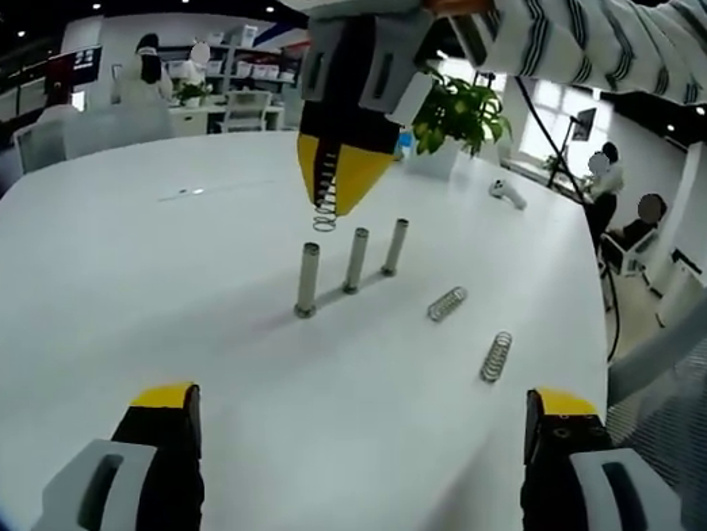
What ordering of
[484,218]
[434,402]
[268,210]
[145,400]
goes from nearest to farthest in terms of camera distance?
[145,400], [434,402], [268,210], [484,218]

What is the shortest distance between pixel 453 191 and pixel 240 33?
6.119m

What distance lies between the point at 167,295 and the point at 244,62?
6091mm

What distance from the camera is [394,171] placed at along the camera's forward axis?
742mm

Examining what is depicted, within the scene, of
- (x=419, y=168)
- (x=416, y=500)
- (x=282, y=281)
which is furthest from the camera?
(x=419, y=168)

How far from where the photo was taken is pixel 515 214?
633 mm

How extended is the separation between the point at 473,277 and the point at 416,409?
0.669ft

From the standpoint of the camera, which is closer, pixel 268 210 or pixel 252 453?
pixel 252 453

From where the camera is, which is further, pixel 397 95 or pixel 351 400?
pixel 351 400

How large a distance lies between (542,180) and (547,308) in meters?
3.305

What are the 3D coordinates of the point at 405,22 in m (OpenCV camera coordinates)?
(0.024, -0.123, 0.104)

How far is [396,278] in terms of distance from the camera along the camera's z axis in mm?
288

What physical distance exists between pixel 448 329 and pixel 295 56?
4.691 meters

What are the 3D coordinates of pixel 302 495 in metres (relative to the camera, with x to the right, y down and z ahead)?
(-0.027, 0.113, 0.106)

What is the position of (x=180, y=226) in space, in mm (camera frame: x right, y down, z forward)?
(-211, -46, 301)

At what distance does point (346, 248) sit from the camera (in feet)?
1.061

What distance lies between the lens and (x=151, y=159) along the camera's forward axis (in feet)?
1.789

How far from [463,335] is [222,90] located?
6028 mm

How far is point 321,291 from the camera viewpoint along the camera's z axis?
0.250 meters

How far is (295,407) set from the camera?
15.2cm

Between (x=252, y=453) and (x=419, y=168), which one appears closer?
(x=252, y=453)

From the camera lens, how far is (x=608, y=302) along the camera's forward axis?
1.983 m

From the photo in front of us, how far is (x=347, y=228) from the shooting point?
0.371 metres
